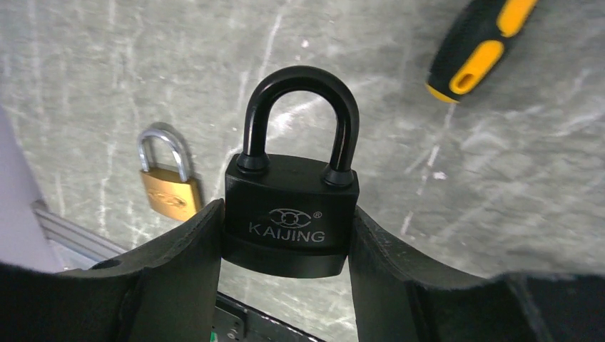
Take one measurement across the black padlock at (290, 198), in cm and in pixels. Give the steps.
Physical size: about 8.6 cm
Edge pixels: (287, 276), (297, 66)
Size in the image = sqrt((297 - 287)^2 + (276 - 66)^2) = 210 px
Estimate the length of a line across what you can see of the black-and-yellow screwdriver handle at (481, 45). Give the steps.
Physical size: about 2.8 cm
Edge pixels: (452, 25), (500, 58)
Size in the image = sqrt((500 - 452)^2 + (58 - 25)^2) = 58 px
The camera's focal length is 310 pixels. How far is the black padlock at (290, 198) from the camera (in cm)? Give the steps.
Distance = focal length * physical size / size in the image = 310 * 8.6 / 210 = 12.7 cm
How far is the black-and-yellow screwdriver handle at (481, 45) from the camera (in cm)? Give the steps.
Distance = focal length * physical size / size in the image = 310 * 2.8 / 58 = 15.0 cm
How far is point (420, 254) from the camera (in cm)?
8.6
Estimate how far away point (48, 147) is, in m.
0.39
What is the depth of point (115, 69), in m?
0.28
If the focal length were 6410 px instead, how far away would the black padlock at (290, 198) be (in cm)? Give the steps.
Distance = focal length * physical size / size in the image = 6410 * 8.6 / 210 = 262.5 cm
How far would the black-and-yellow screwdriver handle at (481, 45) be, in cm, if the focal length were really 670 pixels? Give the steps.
Distance = focal length * physical size / size in the image = 670 * 2.8 / 58 = 32.3 cm
